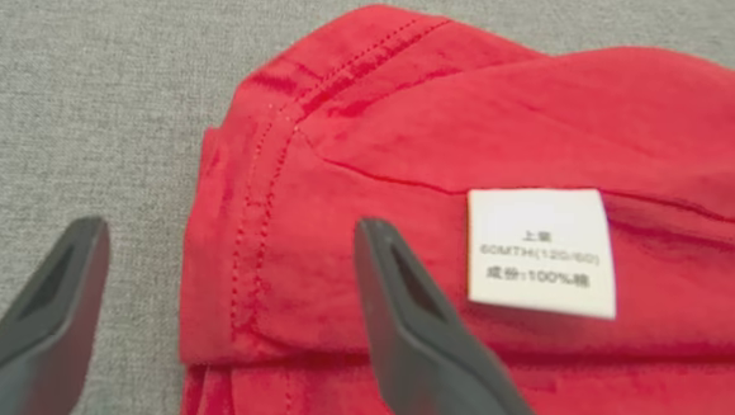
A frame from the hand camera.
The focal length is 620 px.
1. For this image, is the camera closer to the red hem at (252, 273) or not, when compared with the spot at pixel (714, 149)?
Yes.
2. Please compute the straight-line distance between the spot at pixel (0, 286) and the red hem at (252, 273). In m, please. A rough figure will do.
Just about 0.06 m.
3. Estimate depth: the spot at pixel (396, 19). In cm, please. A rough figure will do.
I'd estimate 18 cm.
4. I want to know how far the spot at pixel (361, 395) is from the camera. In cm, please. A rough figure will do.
Looks like 13 cm.
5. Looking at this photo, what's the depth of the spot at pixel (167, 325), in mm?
About 138 mm from the camera.
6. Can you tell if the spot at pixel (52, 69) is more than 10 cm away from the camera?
Yes.
